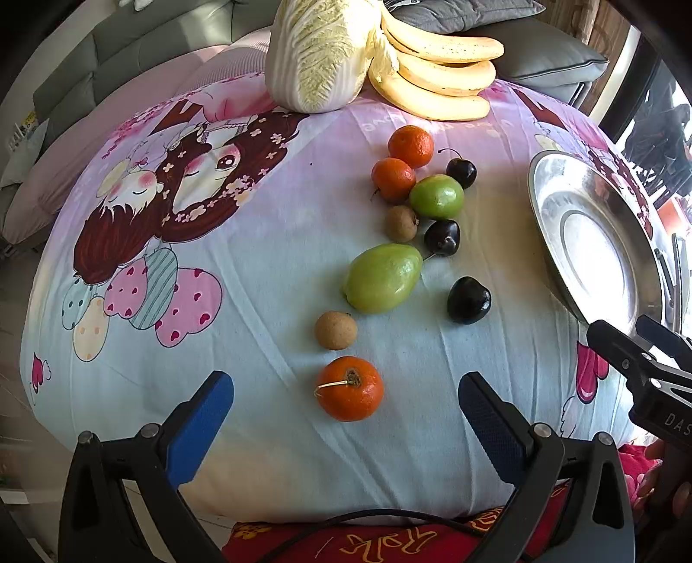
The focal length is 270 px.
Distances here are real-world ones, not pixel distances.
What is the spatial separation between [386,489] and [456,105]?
1.211 ft

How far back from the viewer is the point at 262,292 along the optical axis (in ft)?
0.579

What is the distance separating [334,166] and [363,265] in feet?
0.380

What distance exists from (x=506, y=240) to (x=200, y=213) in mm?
266

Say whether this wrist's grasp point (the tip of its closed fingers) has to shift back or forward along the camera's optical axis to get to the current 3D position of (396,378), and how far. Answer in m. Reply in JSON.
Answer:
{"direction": "forward", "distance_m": 0.024}

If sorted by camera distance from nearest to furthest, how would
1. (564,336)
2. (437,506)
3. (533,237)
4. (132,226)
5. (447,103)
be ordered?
(437,506)
(564,336)
(533,237)
(132,226)
(447,103)

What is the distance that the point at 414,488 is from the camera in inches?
5.00

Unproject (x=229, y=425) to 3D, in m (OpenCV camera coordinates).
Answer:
(-0.074, 0.082, 0.145)

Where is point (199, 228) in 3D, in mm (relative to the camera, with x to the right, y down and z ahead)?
(-126, -61, 200)

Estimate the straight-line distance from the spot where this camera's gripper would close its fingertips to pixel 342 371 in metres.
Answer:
0.006

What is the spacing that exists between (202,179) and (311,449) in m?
0.257

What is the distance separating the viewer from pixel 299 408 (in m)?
0.149

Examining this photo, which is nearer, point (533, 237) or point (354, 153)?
point (533, 237)

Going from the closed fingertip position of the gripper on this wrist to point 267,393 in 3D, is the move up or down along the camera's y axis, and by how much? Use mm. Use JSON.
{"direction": "down", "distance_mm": 25}

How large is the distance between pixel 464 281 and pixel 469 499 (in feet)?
0.474

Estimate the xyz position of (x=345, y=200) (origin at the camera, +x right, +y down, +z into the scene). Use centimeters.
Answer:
(0.1, -7.7, 20.0)

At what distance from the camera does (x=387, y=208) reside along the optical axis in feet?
0.644

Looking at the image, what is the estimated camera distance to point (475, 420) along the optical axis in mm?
89

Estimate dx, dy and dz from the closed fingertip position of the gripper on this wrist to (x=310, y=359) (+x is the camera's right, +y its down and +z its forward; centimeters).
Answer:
(-2.1, 0.3, 3.0)

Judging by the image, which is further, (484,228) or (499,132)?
(499,132)

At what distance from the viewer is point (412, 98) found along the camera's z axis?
0.224 meters

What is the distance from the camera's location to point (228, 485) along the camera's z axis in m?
0.131

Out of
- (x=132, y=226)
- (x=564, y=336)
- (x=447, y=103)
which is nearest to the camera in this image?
(x=564, y=336)

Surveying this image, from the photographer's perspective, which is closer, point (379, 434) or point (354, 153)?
point (379, 434)

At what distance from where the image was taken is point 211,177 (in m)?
0.220

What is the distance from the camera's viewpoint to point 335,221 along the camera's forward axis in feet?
0.636
